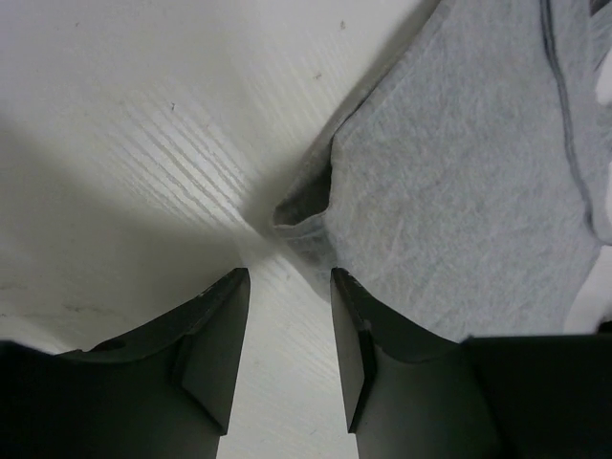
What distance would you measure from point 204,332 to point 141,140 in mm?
67

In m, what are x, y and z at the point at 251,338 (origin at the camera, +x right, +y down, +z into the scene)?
(-0.021, 0.046, 0.164)

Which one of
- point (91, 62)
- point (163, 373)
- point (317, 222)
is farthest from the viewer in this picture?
point (317, 222)

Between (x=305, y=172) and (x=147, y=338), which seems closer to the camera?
(x=147, y=338)

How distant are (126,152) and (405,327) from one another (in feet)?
0.32

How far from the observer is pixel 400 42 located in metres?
0.18

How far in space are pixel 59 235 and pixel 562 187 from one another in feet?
1.33

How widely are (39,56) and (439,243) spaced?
21.9cm

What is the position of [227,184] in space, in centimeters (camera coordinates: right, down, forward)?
(-2.7, -1.9, 14.0)

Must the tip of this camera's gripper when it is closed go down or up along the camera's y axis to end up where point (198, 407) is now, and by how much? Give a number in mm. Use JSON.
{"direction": "down", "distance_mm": 23}

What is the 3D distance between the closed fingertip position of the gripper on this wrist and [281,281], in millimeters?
19

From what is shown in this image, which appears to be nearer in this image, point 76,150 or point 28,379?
point 28,379

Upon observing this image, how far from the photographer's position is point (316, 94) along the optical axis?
0.509ft

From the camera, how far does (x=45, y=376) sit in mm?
40

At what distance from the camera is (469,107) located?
0.22 metres

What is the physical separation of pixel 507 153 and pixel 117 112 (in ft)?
0.85

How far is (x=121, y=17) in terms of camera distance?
10.7 cm

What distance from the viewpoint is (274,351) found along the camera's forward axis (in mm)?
175

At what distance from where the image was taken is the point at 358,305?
10.0cm

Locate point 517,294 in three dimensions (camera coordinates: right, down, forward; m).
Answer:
(0.204, 0.055, 0.344)

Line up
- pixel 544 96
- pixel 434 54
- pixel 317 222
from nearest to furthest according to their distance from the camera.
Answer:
pixel 317 222, pixel 434 54, pixel 544 96

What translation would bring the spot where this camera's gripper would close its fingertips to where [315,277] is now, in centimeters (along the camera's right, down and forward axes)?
(1.2, 0.4, 2.8)

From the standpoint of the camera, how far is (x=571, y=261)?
1.384 ft

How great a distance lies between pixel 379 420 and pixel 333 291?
8.3cm

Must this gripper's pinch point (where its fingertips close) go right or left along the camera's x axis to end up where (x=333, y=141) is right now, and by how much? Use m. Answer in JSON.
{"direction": "right", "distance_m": 0.020}

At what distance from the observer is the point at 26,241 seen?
10.6 centimetres
